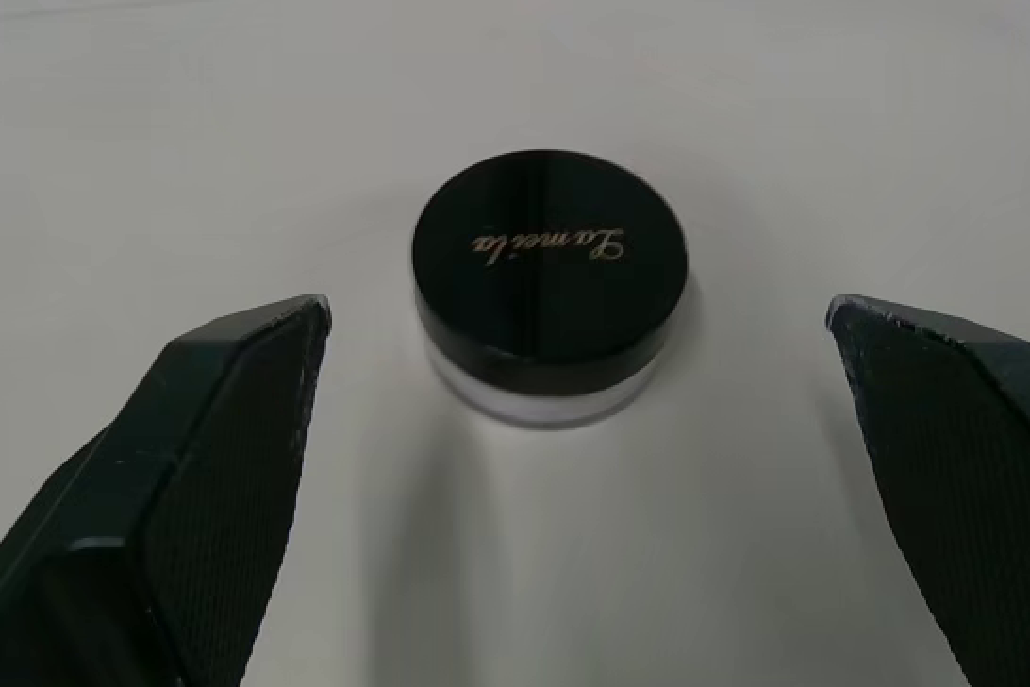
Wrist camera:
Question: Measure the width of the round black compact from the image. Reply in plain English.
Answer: The round black compact has a width of 2.1 in.

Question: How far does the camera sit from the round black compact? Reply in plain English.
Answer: The round black compact appears at a camera distance of 5.9 in.

